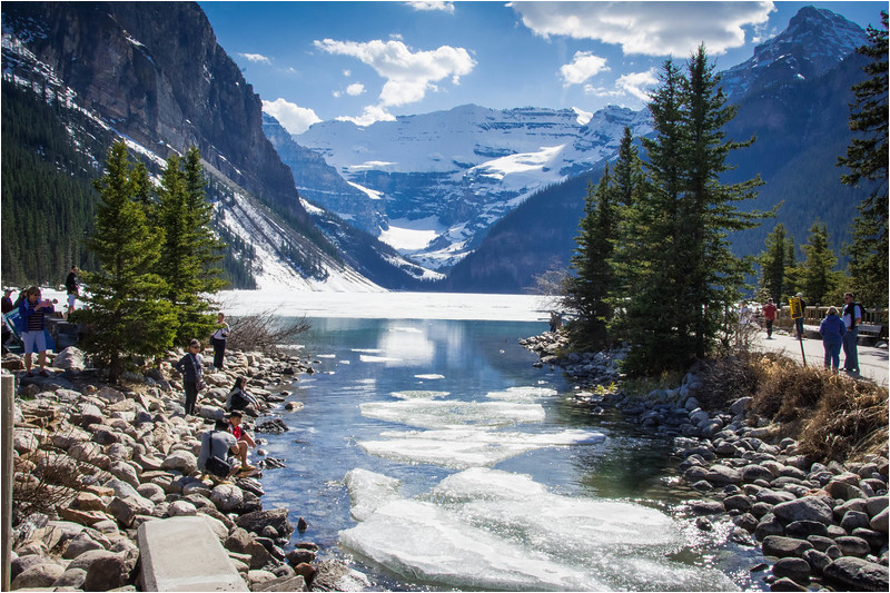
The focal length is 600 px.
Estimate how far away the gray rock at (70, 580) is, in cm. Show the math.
Edge pixels: (54, 582), (84, 582)
Actual size: about 34.7 cm
Size in the image = 84 - 54 = 30 px
Distance = focal length * actual size / size in the image = 600 * 34.7 / 30 = 694.0 cm
